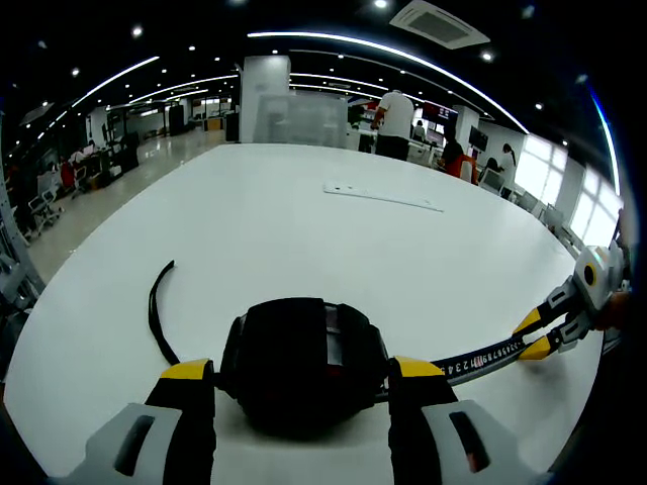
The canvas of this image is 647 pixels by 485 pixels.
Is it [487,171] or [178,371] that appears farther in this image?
[487,171]

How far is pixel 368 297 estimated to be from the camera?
0.681ft

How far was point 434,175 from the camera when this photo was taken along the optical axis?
0.795 meters

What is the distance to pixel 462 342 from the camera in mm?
167

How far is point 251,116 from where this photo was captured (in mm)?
4147

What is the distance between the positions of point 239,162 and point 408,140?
3102 millimetres

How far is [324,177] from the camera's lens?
0.492 metres

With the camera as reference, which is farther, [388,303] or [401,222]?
[401,222]

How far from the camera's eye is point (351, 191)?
1.437 feet

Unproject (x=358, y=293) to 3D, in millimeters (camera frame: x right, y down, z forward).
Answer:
(46, 38, 211)

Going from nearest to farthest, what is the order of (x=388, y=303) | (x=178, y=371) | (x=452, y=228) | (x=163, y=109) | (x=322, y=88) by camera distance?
1. (x=178, y=371)
2. (x=388, y=303)
3. (x=452, y=228)
4. (x=163, y=109)
5. (x=322, y=88)

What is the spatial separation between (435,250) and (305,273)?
0.694 feet

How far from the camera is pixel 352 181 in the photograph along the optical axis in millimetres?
495

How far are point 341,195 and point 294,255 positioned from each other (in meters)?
0.214

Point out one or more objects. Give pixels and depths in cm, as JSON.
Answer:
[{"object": "case", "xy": [304, 358], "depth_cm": 6.8}]

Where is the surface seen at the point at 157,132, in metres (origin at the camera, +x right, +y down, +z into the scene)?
(-4.091, -3.242, 3.803)

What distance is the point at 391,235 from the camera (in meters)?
0.310

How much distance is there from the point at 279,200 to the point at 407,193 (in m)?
0.336
